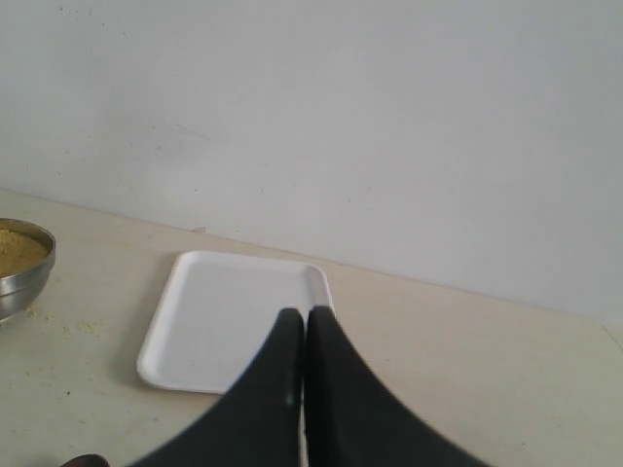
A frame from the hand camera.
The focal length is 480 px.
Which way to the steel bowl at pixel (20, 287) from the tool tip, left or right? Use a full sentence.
Measured against the claw, the steel bowl at pixel (20, 287) lies left.

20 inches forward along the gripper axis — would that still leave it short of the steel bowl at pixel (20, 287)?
No.

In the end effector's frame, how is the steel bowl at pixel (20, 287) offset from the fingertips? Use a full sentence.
The TCP reaches the steel bowl at pixel (20, 287) after a tool-frame translation of 10.1 inches to the left, 5.6 inches down and 11.3 inches forward.

